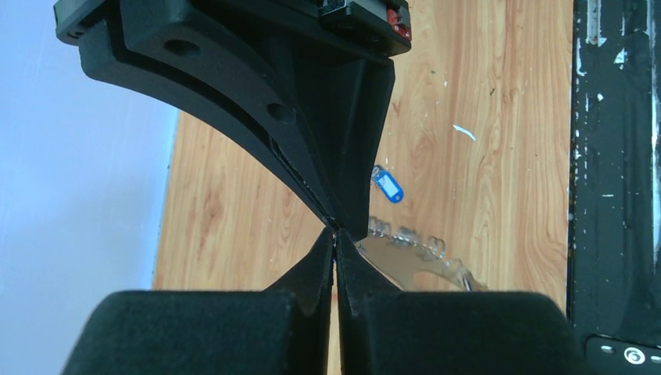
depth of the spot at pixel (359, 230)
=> 15.2cm
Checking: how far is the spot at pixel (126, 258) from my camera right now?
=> 67.8cm
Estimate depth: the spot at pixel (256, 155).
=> 12.9cm
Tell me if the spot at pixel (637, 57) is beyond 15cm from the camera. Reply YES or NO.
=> YES
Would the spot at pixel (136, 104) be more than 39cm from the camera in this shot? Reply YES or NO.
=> YES
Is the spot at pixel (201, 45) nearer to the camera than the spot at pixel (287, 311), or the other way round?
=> the spot at pixel (287, 311)
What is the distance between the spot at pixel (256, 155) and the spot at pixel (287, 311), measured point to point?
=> 9.9cm
